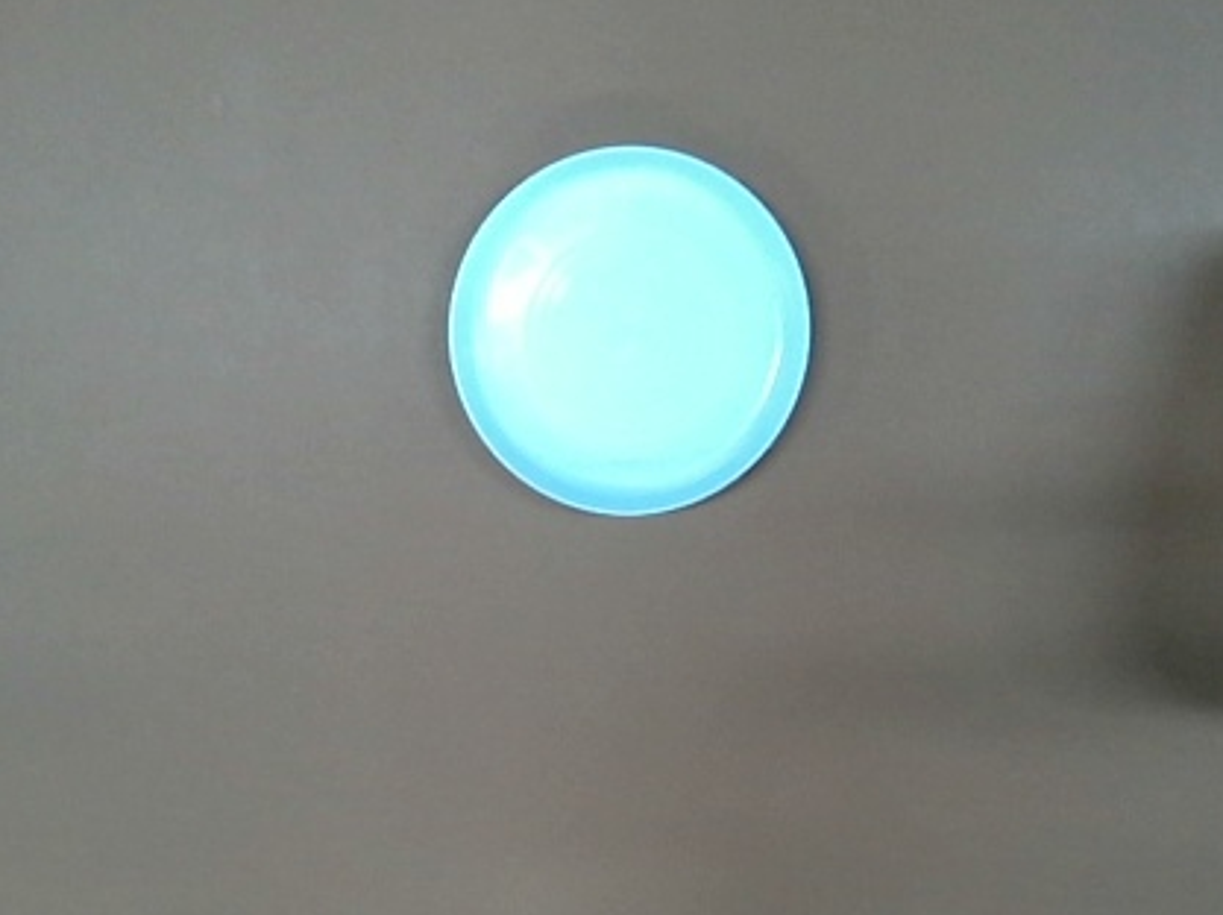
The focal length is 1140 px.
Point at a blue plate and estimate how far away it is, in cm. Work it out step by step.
Pixel: (629, 315)
Edges: (629, 148), (629, 514)
Size in the image = 514 − 148 = 366 px
True size ≈ 18.5 cm
Distance = focal length × true size ÷ size in the image = 1140 × 18.5 ÷ 366 = 57.6 cm
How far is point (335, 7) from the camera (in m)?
0.58
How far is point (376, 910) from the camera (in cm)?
67.8
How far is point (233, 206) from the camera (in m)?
0.60
